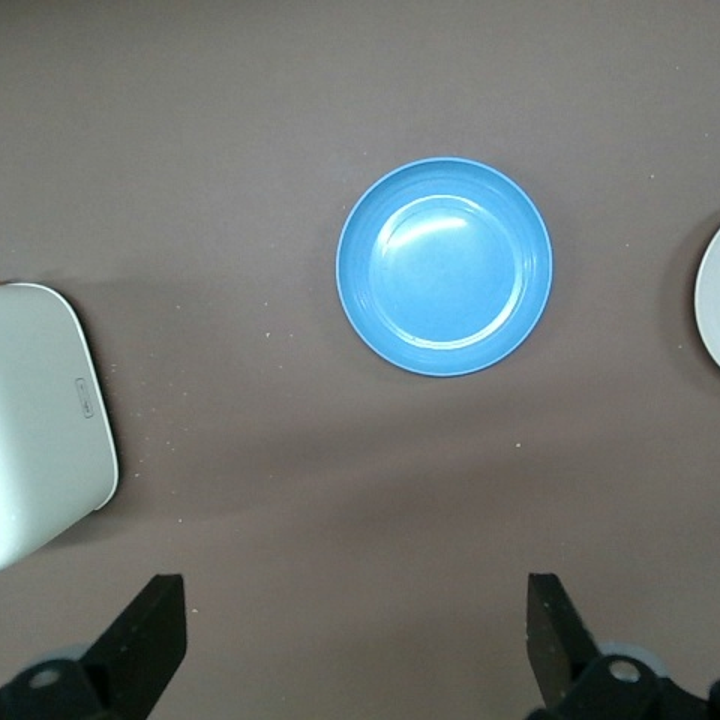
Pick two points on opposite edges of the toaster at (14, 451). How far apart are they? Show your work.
Real span ≈ 23.4 cm
Edge pixels: (14, 282), (14, 561)
Span in pixels = 561 − 282 = 279 px
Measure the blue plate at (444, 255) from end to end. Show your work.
Real span ≈ 20.1 cm
Edge pixels: (444, 158), (444, 375)
Span in pixels = 375 − 158 = 217 px
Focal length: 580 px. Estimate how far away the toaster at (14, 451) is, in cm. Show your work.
Distance from the camera = focal length × real span ÷ span in pixels = 580 × 23.4 ÷ 279 = 48.6 cm
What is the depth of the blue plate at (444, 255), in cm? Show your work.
Distance from the camera = focal length × real span ÷ span in pixels = 580 × 20.1 ÷ 217 = 53.7 cm
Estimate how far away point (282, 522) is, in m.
0.595
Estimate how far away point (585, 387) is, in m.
0.573
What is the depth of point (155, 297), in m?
0.564
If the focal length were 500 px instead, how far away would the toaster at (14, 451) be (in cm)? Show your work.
Distance from the camera = focal length × real span ÷ span in pixels = 500 × 23.4 ÷ 279 = 41.9 cm
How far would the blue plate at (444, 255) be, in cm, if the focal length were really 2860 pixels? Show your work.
Distance from the camera = focal length × real span ÷ span in pixels = 2860 × 20.1 ÷ 217 = 264.9 cm
